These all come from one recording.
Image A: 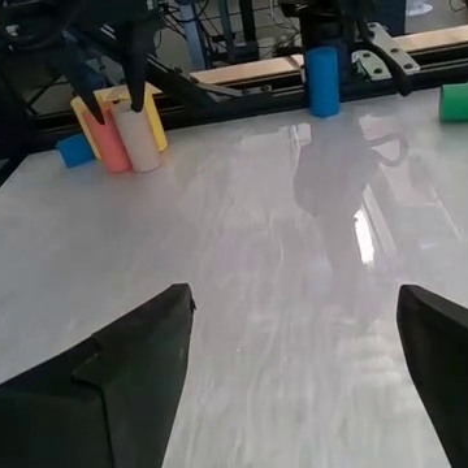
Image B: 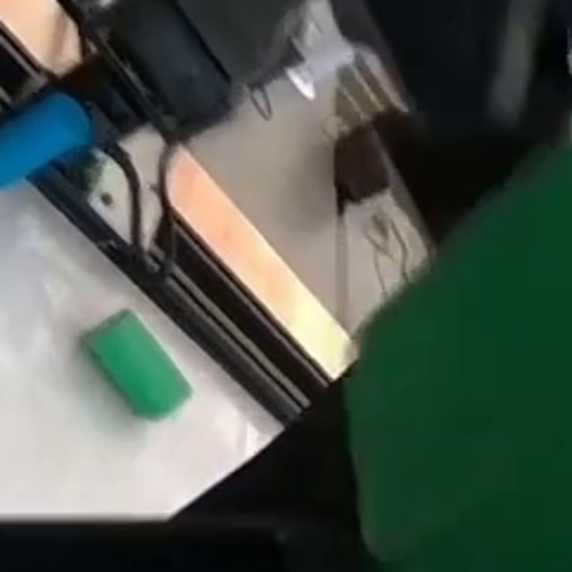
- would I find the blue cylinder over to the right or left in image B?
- left
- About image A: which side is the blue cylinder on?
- right
